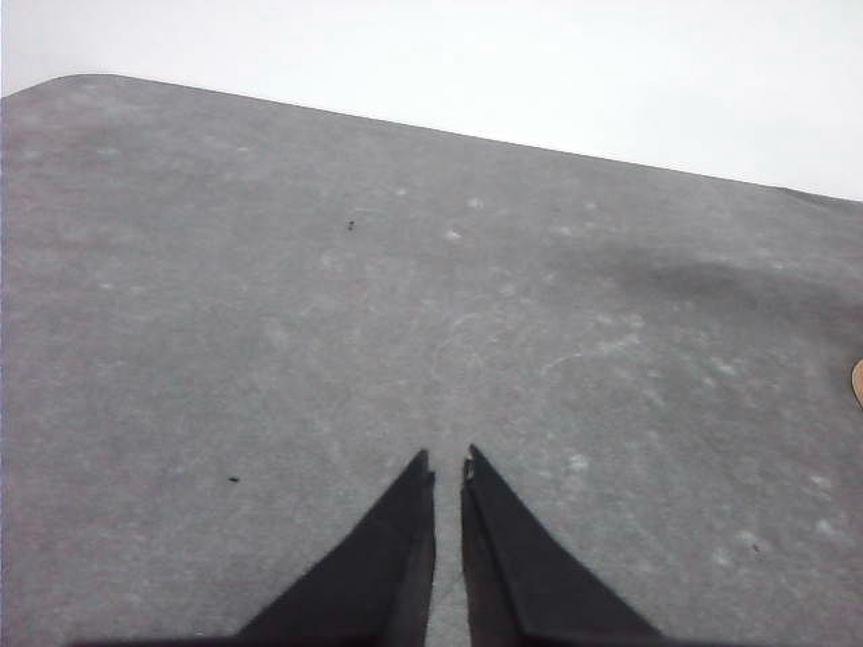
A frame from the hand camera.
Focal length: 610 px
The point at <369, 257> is 0 millimeters above the work surface.
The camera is 202 millimeters above the work surface.
